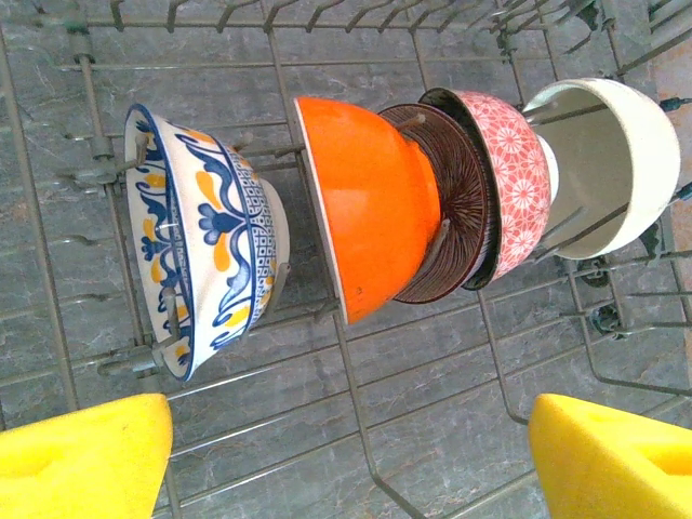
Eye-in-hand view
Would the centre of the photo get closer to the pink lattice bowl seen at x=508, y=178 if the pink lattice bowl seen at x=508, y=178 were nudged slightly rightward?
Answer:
No
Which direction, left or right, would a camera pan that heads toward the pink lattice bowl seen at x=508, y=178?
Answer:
Right
